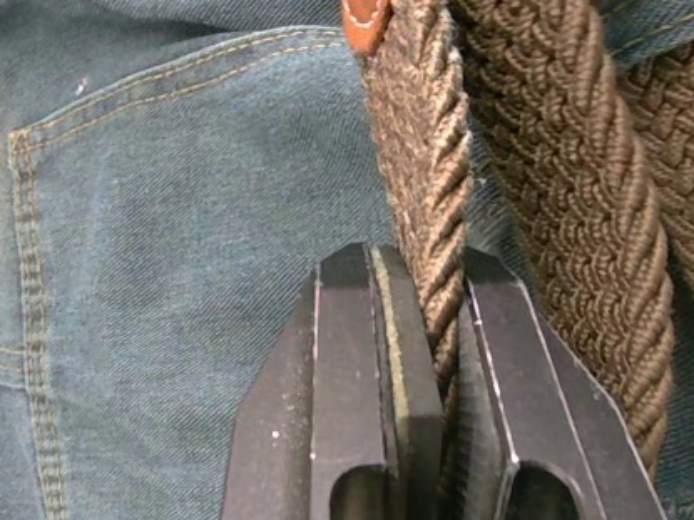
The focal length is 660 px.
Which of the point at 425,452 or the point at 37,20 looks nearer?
the point at 425,452

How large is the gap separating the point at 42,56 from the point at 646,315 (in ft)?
0.620

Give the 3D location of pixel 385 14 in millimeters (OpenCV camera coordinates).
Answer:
(5, -32, 86)

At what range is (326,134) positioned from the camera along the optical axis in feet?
0.472

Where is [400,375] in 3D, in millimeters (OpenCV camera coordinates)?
(5, 12, 67)

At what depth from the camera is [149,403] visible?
0.557 ft

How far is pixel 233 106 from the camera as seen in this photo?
158mm

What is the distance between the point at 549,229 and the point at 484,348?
0.115ft

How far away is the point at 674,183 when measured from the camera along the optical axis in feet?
0.335

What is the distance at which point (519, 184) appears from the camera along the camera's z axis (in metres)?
0.098

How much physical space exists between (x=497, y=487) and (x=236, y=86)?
4.81 inches

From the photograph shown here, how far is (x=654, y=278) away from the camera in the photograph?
0.086 m

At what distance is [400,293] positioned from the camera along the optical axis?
0.076 m

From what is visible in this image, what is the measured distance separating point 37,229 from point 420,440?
6.97 inches

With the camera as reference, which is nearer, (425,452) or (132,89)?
(425,452)

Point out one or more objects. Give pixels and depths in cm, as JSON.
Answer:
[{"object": "braided belt", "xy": [562, 146], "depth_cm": 9.0}]

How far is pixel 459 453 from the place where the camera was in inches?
2.75

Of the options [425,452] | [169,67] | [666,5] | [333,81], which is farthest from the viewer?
[169,67]
